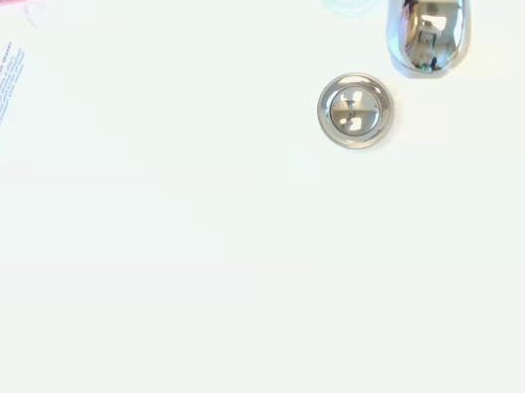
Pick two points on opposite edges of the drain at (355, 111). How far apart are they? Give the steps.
Actual span ≈ 6.2 cm
Edges: (355, 74), (355, 147)
Apparent span = 147 - 74 = 73 px
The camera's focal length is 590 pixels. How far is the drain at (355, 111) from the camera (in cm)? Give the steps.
Depth = focal length · actual span / apparent span = 590 · 6.2 / 73 = 50.1 cm
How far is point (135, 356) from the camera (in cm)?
48.6
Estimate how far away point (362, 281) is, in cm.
47.9
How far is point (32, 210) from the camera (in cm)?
51.1
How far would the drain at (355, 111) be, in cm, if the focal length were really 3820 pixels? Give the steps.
Depth = focal length · actual span / apparent span = 3820 · 6.2 / 73 = 324.4 cm
